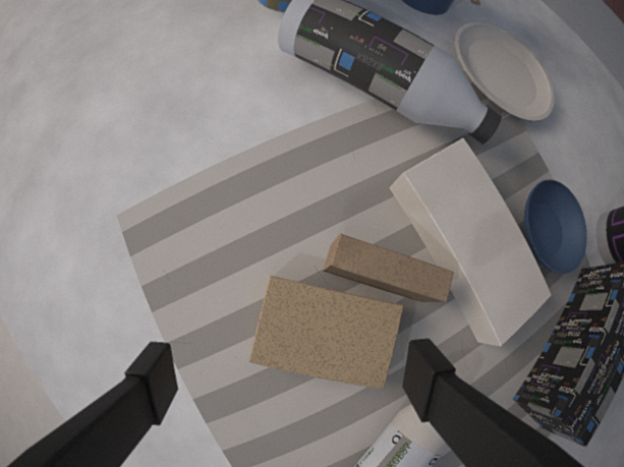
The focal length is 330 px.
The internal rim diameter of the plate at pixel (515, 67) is 12.2 cm.
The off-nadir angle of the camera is 12°.
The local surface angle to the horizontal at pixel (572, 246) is 47°.
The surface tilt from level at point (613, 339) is 0°.
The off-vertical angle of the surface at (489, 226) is 90°.
